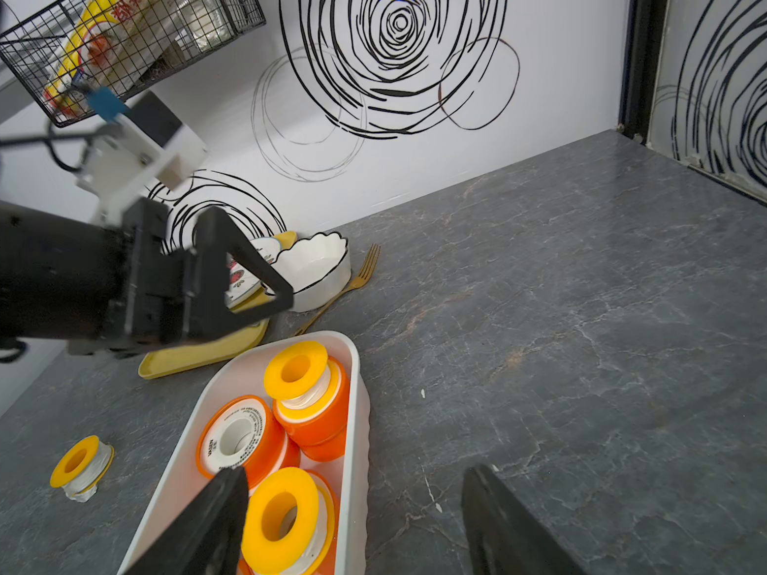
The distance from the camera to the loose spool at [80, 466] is 37.6 cm.
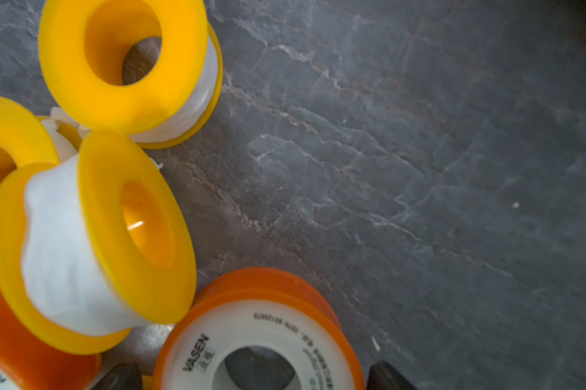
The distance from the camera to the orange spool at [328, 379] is 9.2 cm.
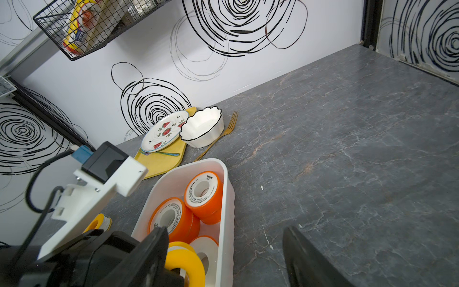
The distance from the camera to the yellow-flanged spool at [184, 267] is 15.9 cm.
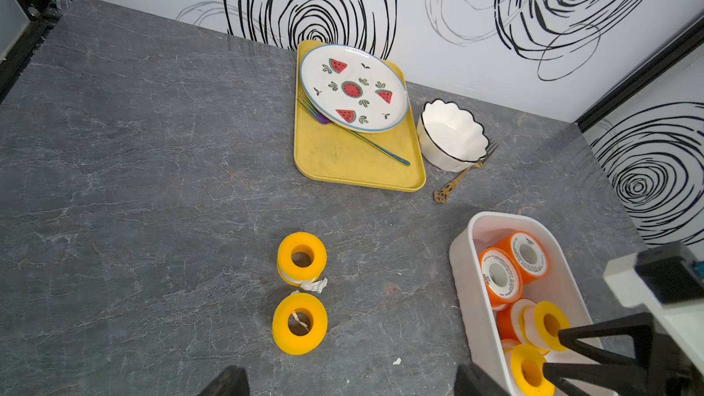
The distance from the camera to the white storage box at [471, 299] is 34.2 cm.
